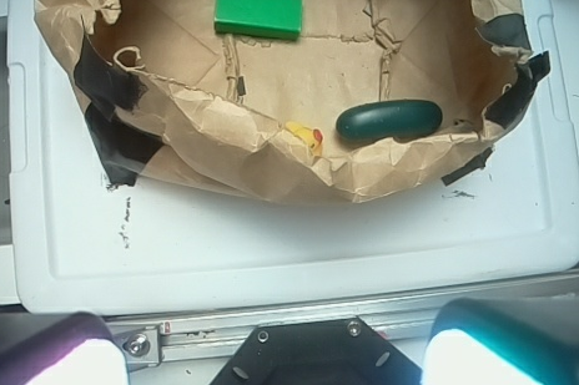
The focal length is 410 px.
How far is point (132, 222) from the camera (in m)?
0.306
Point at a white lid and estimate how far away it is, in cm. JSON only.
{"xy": [295, 242], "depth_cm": 30.3}
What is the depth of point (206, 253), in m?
0.303
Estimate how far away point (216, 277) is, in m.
0.302
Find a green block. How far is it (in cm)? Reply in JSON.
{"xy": [258, 13], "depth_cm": 29.6}
